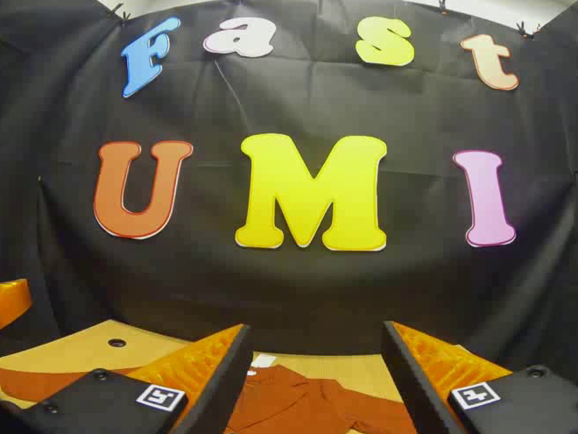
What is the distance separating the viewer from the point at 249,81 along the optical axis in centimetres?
68.8

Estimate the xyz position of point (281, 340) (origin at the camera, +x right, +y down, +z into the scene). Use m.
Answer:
(-0.027, 0.373, 0.685)

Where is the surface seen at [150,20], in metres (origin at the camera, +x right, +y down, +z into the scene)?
(-0.548, -0.798, 0.691)

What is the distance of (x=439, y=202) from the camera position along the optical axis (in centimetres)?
63.9

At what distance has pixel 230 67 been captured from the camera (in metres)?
0.69

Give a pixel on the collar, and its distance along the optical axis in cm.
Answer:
(273,380), 53.8 cm

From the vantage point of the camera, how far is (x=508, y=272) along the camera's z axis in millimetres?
622

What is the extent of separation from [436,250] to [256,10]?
1035mm

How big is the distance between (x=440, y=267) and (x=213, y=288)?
0.57 metres

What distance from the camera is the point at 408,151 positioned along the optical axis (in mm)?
659

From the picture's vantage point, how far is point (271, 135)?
0.67m

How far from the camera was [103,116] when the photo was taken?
0.67 meters

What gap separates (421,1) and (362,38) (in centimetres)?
44.8

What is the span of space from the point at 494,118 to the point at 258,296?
0.91 meters

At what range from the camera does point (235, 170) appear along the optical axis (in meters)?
0.67
